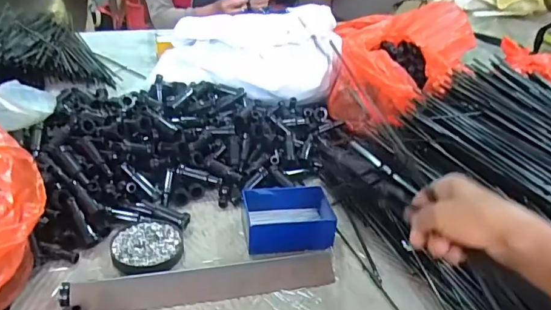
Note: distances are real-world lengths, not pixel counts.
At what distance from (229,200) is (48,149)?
10.26 inches

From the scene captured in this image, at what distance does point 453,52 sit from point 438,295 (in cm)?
53.1

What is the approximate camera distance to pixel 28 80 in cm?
94.1

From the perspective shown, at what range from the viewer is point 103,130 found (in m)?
0.68

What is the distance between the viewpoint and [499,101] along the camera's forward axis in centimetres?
64.7

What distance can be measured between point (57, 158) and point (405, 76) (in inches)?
22.03

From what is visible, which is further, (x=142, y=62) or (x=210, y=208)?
(x=142, y=62)

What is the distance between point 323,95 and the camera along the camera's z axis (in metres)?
0.94

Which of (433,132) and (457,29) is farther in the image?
(457,29)

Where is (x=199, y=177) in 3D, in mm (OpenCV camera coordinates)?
(-110, 33, 661)

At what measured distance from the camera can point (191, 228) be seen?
602mm

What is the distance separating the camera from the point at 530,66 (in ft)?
2.90

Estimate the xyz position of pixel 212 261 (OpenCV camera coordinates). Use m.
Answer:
(-0.076, 0.129, 0.550)

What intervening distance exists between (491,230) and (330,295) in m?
0.21

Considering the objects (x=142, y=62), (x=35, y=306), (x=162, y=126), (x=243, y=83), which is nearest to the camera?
(x=35, y=306)

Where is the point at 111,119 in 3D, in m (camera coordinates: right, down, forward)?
(-0.250, -0.054, 0.693)

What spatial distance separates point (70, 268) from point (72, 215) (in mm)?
66

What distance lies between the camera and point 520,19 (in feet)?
6.49

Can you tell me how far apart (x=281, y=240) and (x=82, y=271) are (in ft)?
0.78

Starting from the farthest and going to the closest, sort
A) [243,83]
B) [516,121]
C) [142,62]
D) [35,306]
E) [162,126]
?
[142,62] > [243,83] > [162,126] > [516,121] > [35,306]

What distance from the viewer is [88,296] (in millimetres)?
468

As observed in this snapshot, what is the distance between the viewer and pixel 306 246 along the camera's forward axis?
0.58 m

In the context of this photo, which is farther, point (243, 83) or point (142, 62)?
point (142, 62)
